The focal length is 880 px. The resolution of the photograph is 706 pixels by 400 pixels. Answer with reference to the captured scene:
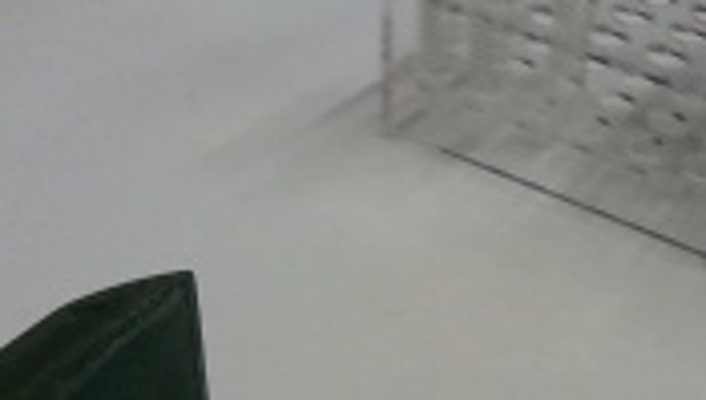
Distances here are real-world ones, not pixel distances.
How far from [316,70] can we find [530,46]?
0.425 ft

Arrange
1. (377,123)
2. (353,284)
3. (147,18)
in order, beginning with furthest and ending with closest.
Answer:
1. (147,18)
2. (377,123)
3. (353,284)

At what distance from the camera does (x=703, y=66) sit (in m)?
0.30

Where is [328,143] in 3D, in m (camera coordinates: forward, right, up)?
(0.385, -0.008, 0.023)

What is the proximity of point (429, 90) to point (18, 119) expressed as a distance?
168mm

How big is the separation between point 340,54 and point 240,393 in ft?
0.72

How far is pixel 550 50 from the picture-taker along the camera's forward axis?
32.0cm

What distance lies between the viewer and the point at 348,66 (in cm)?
43.9

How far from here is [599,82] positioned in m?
0.31

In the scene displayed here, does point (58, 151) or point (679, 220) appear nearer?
point (679, 220)

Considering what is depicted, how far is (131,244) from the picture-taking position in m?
0.33

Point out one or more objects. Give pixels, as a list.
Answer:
- clear rack [603,74]

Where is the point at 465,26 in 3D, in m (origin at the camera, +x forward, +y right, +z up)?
(0.338, 0.044, 0.066)

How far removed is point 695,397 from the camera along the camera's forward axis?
0.858 feet

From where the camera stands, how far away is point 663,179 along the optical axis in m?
0.35

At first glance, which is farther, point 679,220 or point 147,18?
point 147,18

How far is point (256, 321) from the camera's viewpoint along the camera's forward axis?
0.979ft

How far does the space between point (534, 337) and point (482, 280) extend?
3.3cm
